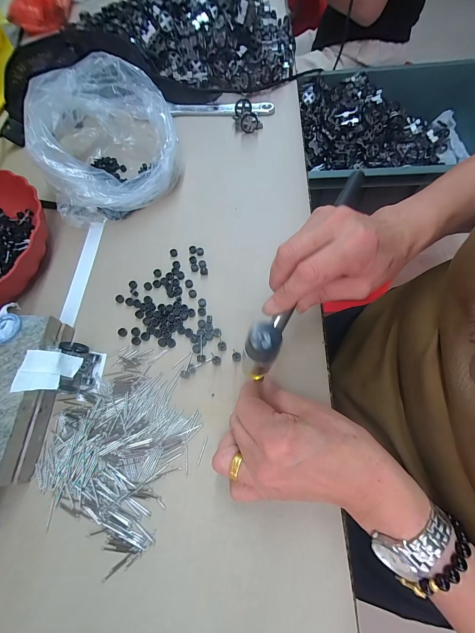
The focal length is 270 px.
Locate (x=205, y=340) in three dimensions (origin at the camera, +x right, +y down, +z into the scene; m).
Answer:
(-0.034, 0.025, 0.289)

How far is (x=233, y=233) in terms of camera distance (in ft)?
1.168

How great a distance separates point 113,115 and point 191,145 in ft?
0.380

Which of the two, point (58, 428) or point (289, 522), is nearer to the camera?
point (289, 522)

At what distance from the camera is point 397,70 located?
0.612 metres

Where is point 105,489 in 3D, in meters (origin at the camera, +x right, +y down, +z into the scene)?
(-0.114, 0.149, 0.236)

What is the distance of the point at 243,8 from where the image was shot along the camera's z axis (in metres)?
0.476

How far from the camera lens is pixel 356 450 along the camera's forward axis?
0.186 meters

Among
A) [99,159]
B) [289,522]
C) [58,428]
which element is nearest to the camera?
[289,522]

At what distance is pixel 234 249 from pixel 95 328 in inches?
7.38

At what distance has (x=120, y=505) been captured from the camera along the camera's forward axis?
230 millimetres

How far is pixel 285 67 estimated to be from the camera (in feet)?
1.597

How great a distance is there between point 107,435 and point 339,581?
0.717ft

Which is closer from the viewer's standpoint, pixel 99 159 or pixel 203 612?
pixel 203 612

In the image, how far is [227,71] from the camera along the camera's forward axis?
1.558 feet

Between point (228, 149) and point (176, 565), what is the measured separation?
0.501 metres

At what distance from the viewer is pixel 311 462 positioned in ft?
0.599

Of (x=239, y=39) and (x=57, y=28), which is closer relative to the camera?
(x=239, y=39)

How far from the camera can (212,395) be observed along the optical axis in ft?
0.874

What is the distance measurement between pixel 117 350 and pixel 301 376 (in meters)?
0.195

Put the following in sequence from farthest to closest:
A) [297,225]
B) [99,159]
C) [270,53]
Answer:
[270,53] → [99,159] → [297,225]

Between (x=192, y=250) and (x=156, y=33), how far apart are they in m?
0.456

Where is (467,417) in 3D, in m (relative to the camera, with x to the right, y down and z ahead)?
(0.157, 0.069, 0.187)
